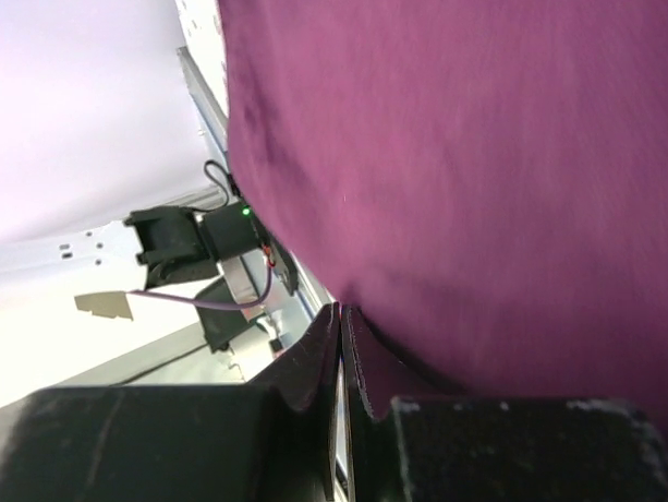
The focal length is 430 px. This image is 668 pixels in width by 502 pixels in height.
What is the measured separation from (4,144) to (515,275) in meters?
0.743

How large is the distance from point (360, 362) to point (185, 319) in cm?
251.1

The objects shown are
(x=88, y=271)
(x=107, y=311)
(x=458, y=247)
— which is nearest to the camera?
(x=458, y=247)

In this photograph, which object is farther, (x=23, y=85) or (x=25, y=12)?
(x=23, y=85)

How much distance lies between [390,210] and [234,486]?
0.302ft

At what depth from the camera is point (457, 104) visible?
0.269ft

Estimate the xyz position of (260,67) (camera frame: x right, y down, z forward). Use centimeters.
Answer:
(-2.8, -6.9, 16.3)

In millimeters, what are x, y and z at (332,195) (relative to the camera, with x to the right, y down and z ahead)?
(0, -18, 144)

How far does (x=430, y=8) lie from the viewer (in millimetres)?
81

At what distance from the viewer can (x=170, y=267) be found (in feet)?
1.531

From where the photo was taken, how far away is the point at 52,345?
2.058m

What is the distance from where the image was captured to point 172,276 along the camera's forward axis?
1.546 feet

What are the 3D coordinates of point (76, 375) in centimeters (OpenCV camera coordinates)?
(-136.1, 66.0, 226.5)

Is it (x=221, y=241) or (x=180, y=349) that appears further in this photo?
(x=180, y=349)

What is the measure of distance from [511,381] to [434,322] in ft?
0.084

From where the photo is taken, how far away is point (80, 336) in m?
2.113

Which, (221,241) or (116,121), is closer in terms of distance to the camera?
(221,241)

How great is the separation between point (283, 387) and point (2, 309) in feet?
1.444

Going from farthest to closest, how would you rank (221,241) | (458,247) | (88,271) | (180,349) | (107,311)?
1. (180,349)
2. (107,311)
3. (221,241)
4. (88,271)
5. (458,247)

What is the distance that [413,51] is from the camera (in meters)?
0.089

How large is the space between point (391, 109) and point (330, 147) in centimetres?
3.7

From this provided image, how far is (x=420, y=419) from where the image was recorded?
0.104 ft

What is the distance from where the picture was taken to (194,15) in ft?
1.457
